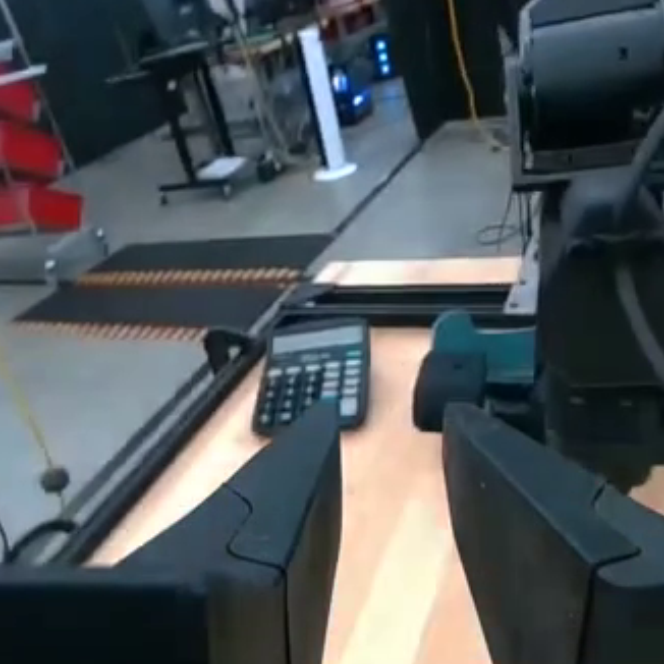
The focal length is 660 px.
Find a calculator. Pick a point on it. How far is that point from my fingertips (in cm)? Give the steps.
Where the fingertips would meet: at (404, 431), depth ≈ 11.0 cm
Calculator: at (318, 353), depth ≈ 72.6 cm
Forward = object depth − fingertip depth = 72.6 − 11.0 = 61.6 cm
Right of the fingertips ≈ -3.7 cm
Down from the fingertips ≈ 2.2 cm
Straight-line distance = √(forward² + right² + down²) = √(61.6² + (-3.7)² + 2.2²) = 61.8 cm
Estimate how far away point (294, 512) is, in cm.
6.7
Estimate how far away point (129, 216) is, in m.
4.857
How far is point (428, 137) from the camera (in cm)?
493.9
